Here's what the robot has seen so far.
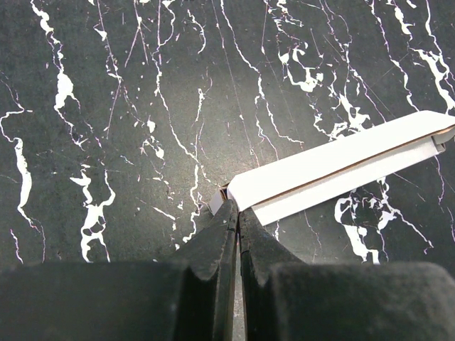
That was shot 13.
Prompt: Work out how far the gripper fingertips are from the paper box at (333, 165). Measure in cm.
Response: Straight-line range from the fingertips to the paper box at (333, 165): 5.2 centimetres.

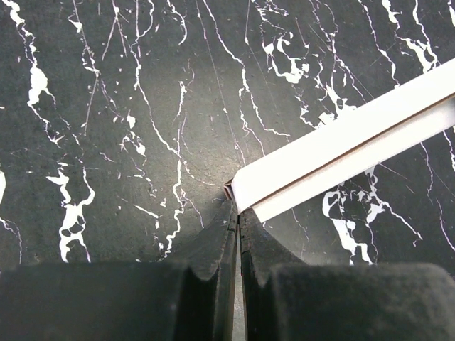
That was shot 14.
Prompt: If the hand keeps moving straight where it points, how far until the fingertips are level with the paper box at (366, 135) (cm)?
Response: The approach-axis offset between the TCP and the paper box at (366, 135) is 2.6 centimetres.

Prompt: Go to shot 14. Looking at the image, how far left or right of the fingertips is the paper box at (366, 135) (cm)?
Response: The sideways correction needed to align the end effector with the paper box at (366, 135) is 6.2 centimetres to the right.

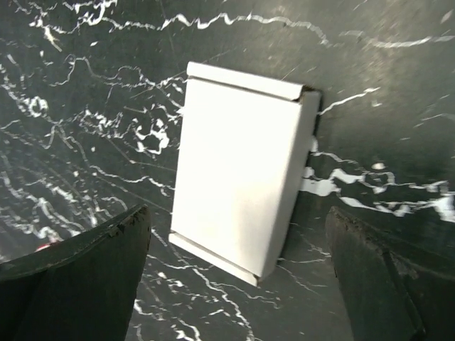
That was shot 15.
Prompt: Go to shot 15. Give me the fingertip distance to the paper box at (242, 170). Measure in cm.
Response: From the fingertips, the distance to the paper box at (242, 170) comes to 4.5 centimetres.

